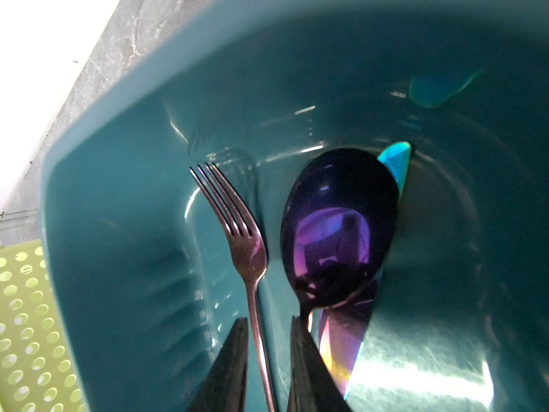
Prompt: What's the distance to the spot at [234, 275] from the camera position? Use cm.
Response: It's roughly 13 cm from the lens.

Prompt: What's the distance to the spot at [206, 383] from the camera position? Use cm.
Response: It's roughly 6 cm from the lens.

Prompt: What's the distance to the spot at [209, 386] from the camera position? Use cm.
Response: It's roughly 6 cm from the lens.

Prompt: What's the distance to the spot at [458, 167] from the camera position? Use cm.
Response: It's roughly 7 cm from the lens.

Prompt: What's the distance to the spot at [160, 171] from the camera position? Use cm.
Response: It's roughly 10 cm from the lens.

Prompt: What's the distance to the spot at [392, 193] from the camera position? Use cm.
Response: It's roughly 8 cm from the lens.

